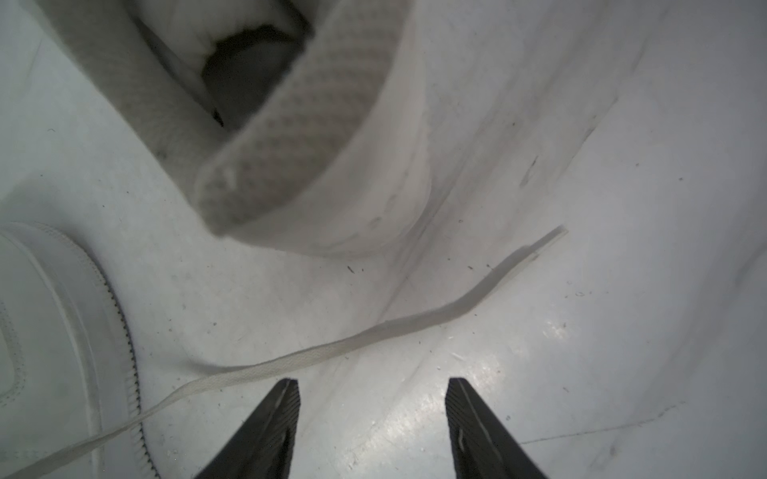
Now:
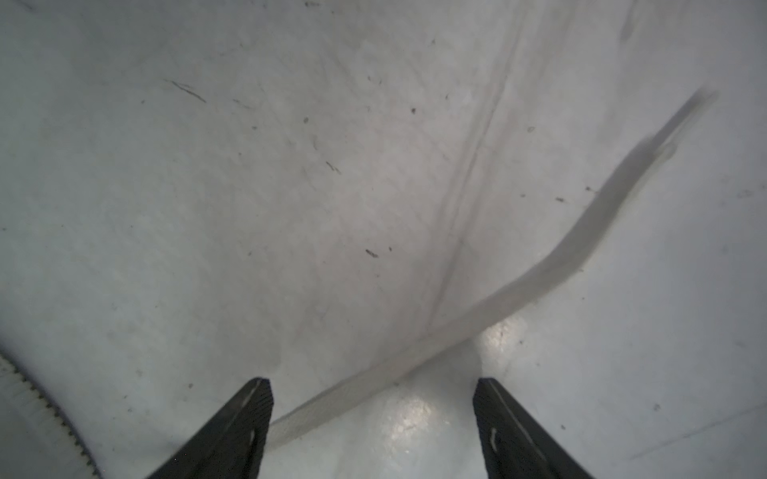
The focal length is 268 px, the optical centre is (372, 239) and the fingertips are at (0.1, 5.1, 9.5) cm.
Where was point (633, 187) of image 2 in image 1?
[513, 271]
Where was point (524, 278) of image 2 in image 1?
[439, 310]
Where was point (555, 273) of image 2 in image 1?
[456, 312]
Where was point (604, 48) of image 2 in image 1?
[510, 187]
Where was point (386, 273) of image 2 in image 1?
[357, 284]
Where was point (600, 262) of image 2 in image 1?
[486, 312]
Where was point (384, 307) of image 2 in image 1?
[351, 305]
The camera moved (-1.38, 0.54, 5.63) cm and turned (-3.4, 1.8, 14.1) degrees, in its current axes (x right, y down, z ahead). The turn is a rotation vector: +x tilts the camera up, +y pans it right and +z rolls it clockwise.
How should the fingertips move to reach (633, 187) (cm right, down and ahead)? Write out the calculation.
Match in image 1: (513, 271)
Lens distortion: small
Corrected for the turn = (513, 271) rotated by (3.4, -1.8, -14.1) degrees = (504, 221)
Parallax in x = 504 - 633 = -129 px
Pixels from centre = 504 - 372 = 132 px
Depth = (focal length * move right - pixels from centre * move ahead) / parallax = (268 * (-1.38) - 132 * 5.63) / (-129) = (-369.84 - 743.16) / (-129) = -1113 / (-129) = 8.6 cm
Right of the camera = (x - centre x) * depth / focal length = (633 - 372) * 8.6 / 268 = 8.4 cm
Down from the camera = (y - centre y) * depth / focal length = (187 - 239) * 8.6 / 268 = -1.7 cm
From the fingertips = (right, down, depth) - fingertips = (8.4, -1.7, 8.6) - (0.1, 5.1, 9.5) = (8.3, -6.8, -0.9) cm
Between the fingers? no
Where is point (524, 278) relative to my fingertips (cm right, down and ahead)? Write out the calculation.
Match in image 1: (439, 310)
Lens distortion: small
Corrected for the turn = (439, 310) rotated by (3.4, -1.8, -14.1) degrees = (442, 276)
Parallax in x = 442 - 524 = -82 px
Pixels from centre = 442 - 372 = 70 px
Depth = (focal length * move right - pixels from centre * move ahead) / parallax = (268 * (-1.38) - 70 * 5.63) / (-82) = (-369.84 - 394.1) / (-82) = -763.94 / (-82) = 9.3 cm
Right of the camera = (x - centre x) * depth / focal length = (524 - 372) * 9.3 / 268 = 5.3 cm
Down from the camera = (y - centre y) * depth / focal length = (278 - 239) * 9.3 / 268 = 1.4 cm
From the fingertips = (right, down, depth) - fingertips = (5.3, 1.4, 9.3) - (0.1, 5.1, 9.5) = (5.2, -3.7, -0.2) cm
Between the fingers? no
